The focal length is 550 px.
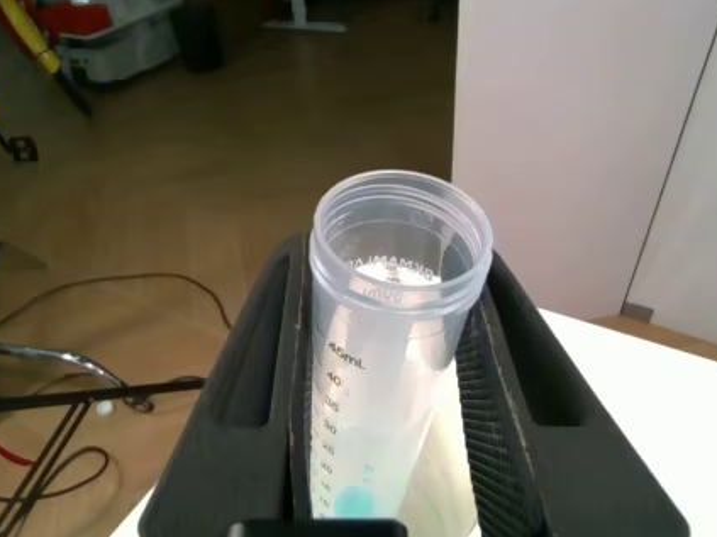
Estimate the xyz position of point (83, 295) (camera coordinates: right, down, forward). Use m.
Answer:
(-0.801, 0.079, 1.548)

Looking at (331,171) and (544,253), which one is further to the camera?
(331,171)

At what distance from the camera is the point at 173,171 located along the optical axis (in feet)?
6.614

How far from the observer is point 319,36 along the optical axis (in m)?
2.884

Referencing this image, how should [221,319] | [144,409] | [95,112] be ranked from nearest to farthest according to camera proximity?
[144,409] → [221,319] → [95,112]

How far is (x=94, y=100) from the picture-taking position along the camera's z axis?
256.3 centimetres

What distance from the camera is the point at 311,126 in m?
2.180

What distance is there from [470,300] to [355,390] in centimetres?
3.1

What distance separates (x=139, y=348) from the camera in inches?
54.21

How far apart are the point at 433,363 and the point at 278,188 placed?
1.806m

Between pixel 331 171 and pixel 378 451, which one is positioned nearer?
pixel 378 451

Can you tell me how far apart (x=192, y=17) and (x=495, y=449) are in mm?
3122

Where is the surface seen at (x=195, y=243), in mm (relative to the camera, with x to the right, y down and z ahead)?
(-509, -79, 1686)

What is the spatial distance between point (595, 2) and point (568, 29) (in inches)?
1.87

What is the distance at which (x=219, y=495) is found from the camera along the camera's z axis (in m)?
0.066

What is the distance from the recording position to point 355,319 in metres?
0.101

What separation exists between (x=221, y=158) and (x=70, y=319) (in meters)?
0.855

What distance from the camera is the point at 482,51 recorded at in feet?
2.730

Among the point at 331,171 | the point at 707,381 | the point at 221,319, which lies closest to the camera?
the point at 707,381

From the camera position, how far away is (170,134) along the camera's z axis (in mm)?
2240

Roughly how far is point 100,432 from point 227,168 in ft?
3.628

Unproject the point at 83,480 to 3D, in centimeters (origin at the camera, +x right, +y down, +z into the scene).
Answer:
(-57.4, 44.3, 110.3)
